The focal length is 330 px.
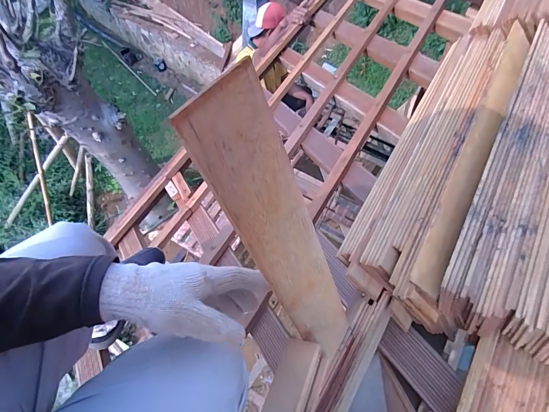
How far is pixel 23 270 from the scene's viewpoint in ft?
1.067

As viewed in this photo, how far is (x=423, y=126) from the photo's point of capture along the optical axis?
2.091ft

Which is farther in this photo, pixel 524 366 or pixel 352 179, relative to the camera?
pixel 352 179

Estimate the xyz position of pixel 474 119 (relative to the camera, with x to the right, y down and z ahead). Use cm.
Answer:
(34.0, -14.7, 56.6)

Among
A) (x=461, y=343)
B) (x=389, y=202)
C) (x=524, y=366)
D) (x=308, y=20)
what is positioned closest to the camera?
(x=524, y=366)

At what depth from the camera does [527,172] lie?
49.8cm

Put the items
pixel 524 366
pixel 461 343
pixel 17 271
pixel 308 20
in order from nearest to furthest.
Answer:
pixel 17 271 → pixel 524 366 → pixel 461 343 → pixel 308 20

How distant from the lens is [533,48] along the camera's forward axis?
63.7 cm

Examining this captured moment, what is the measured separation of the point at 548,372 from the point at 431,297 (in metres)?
0.154

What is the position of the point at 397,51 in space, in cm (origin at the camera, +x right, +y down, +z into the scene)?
(48.5, -60.7, 131.0)

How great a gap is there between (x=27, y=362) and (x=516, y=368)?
2.067 ft

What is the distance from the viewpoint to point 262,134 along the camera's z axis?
256mm

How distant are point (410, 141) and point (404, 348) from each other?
0.373 meters

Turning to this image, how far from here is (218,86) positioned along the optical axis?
21.1 centimetres

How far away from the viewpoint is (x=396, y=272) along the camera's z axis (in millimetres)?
482

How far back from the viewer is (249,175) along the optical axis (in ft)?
0.837

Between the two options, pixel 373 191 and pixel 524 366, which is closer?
pixel 524 366

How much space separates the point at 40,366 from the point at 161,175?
2.600ft

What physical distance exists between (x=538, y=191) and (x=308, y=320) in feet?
1.236

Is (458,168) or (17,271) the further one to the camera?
(458,168)

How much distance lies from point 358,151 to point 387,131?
0.123m

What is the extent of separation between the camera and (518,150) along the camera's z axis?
1.716 feet

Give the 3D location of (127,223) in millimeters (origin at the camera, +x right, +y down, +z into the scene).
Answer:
(-481, 58, 1092)
